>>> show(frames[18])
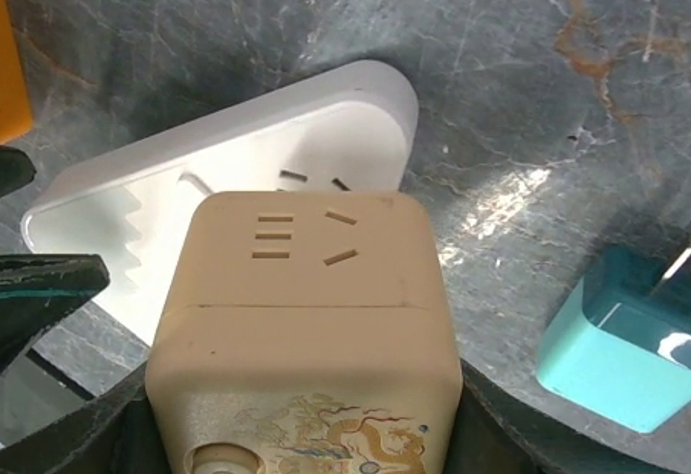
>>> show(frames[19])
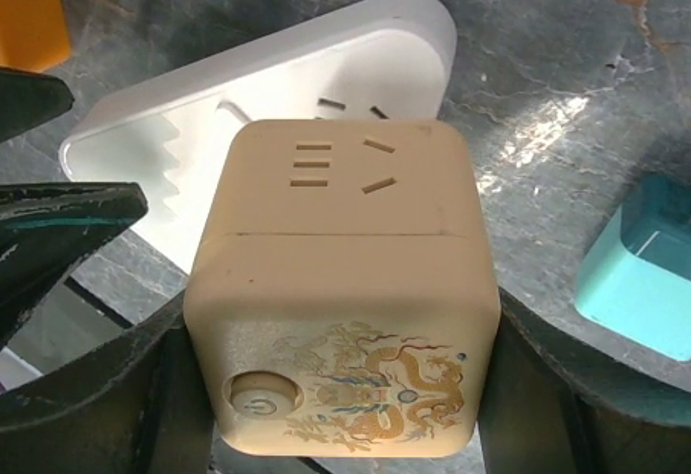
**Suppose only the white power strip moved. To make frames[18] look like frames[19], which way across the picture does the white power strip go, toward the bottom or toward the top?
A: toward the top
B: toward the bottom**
A: toward the top

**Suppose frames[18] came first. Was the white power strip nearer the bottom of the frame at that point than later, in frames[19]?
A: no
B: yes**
B: yes

